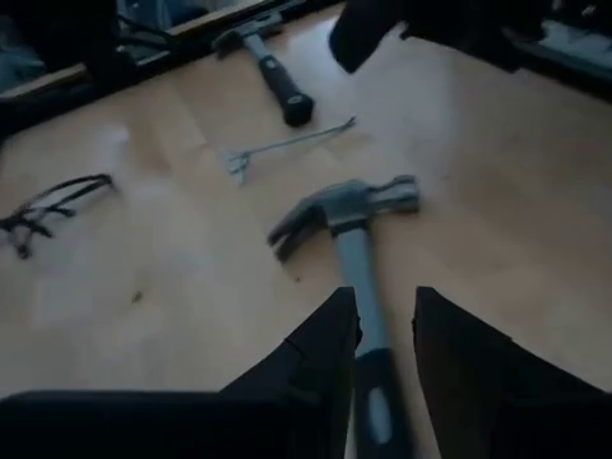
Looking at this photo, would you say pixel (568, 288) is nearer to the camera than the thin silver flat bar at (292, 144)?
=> Yes.
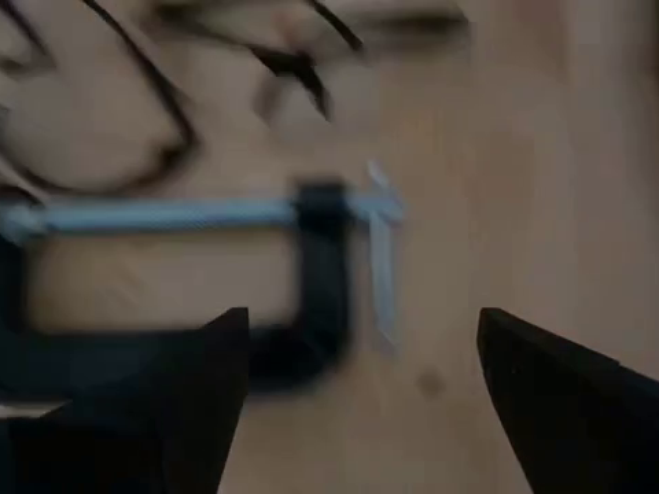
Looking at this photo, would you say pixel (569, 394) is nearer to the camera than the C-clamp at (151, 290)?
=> Yes.
